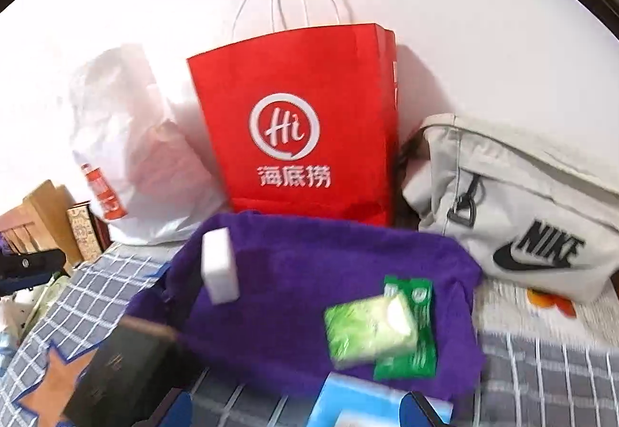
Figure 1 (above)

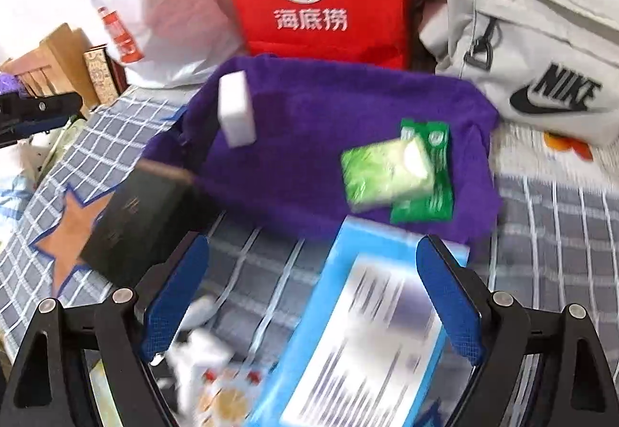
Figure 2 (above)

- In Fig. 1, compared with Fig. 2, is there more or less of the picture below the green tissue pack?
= less
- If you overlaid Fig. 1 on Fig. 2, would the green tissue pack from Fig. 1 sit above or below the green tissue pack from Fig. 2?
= below
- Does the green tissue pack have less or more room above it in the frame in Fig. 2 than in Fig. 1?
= less
